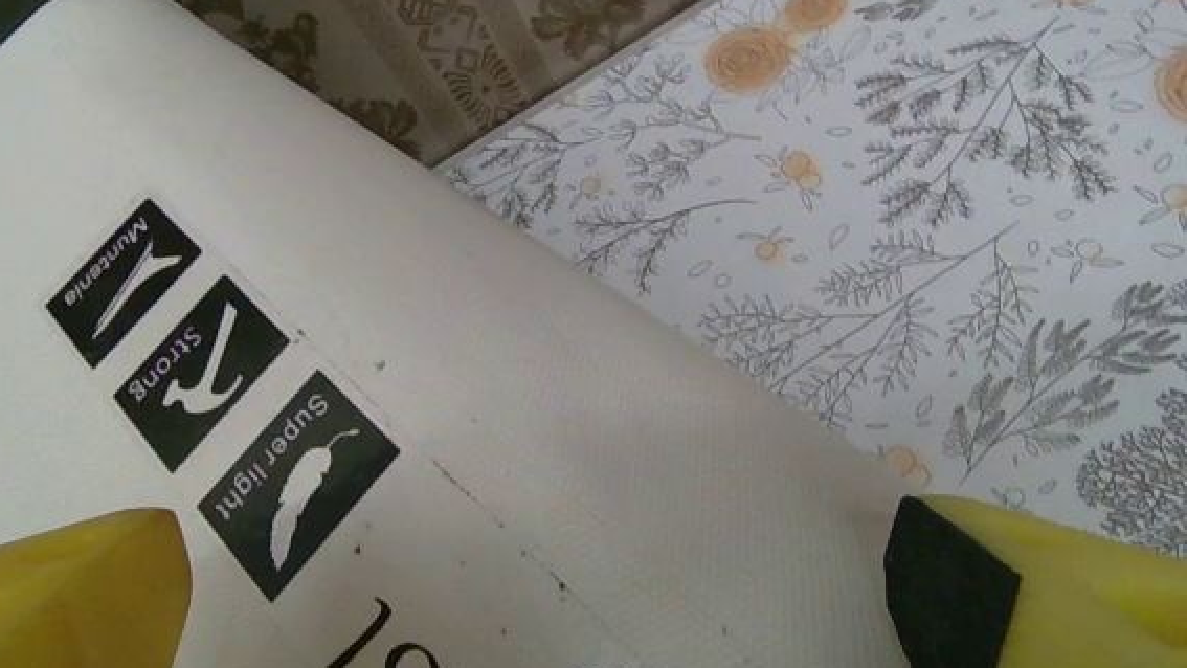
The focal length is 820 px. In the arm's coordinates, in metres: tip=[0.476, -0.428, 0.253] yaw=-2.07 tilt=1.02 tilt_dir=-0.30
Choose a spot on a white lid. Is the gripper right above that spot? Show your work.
White lid: pixel (539, 453)
Where the gripper would land: (565, 557)
Offset right in the picture ≈ -0.003 m
Offset up in the picture ≈ 0.014 m
Picture right, in the arm's axes = (cos(yaw), sin(yaw)) = (cos(-2.07), sin(-2.07)) = (-0.479, -0.878)
Picture up, in the arm's axes = (-sin(yaw), cos(yaw)) = (0.878, -0.479)
Move = offset right · picture right + offset up · picture up = -0.003 · (-0.479, -0.878) + 0.014 · (0.878, -0.479) = (0.014, -0.004) m
Goal = tip + move = (0.476, -0.428) + (0.014, -0.004) = (0.490, -0.432) m
Distance to move = √(0.014² + (-0.004)²) = 0.015 m
Lined up (within 0.02 m)? 0.015 < 0.02, so yes
